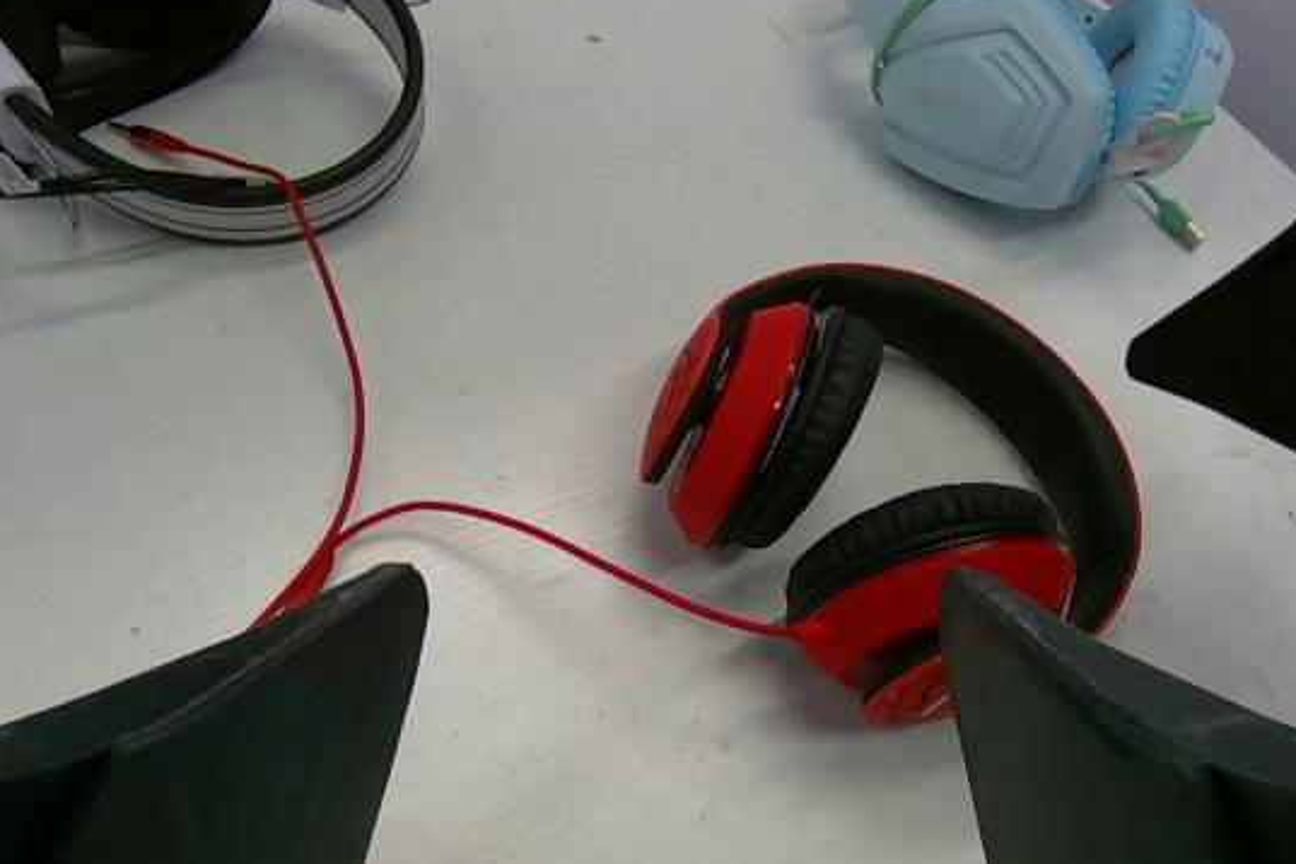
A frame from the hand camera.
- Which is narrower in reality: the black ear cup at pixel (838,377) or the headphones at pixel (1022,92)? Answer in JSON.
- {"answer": "black ear cup"}
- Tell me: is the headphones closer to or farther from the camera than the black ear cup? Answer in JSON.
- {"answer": "farther"}
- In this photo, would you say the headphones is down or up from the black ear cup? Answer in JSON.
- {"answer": "up"}
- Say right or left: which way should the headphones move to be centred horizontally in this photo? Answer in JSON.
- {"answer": "left"}
